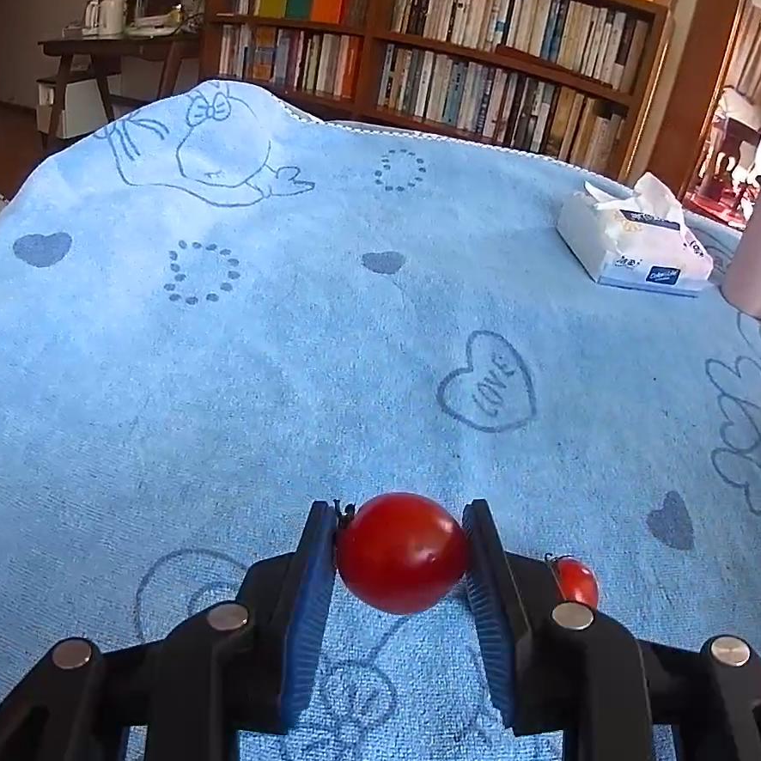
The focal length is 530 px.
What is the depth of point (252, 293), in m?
0.311
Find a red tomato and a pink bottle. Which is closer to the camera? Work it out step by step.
Red tomato: at (402, 552), depth ≈ 10.8 cm
Pink bottle: at (759, 273), depth ≈ 42.0 cm
Comparison: 10.8 < 42.0
Answer: red tomato
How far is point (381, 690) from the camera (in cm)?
16.3
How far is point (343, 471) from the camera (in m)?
0.231
